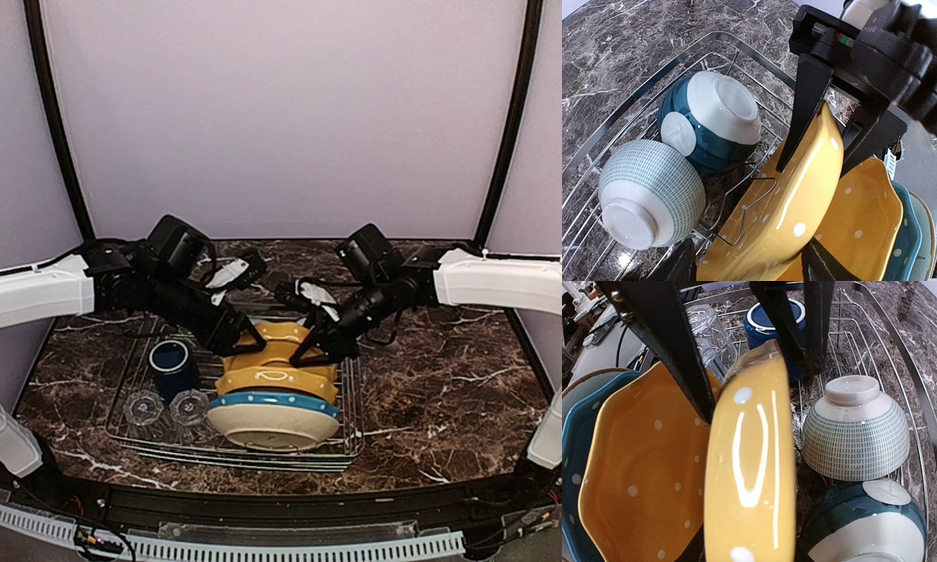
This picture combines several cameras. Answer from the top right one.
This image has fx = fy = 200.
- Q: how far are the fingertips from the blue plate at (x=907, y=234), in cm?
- Around 13.8 cm.
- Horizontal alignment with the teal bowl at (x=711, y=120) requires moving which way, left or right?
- Left.
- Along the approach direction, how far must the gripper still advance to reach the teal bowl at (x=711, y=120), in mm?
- Around 93 mm.
